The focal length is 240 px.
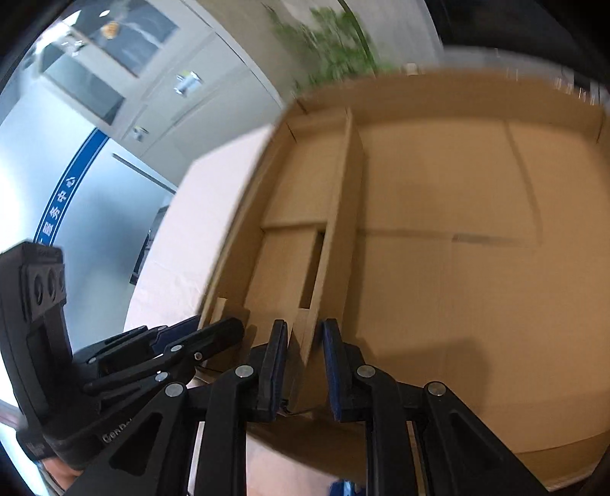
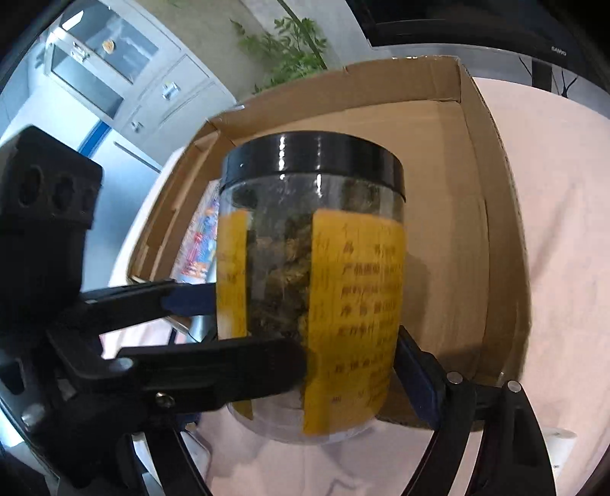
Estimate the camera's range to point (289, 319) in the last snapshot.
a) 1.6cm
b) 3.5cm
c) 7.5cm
c) 7.5cm
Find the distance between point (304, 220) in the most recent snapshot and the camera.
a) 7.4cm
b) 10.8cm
a) 7.4cm
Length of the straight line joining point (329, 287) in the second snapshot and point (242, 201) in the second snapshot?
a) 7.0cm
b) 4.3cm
b) 4.3cm
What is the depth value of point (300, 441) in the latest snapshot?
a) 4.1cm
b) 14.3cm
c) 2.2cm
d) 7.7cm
d) 7.7cm
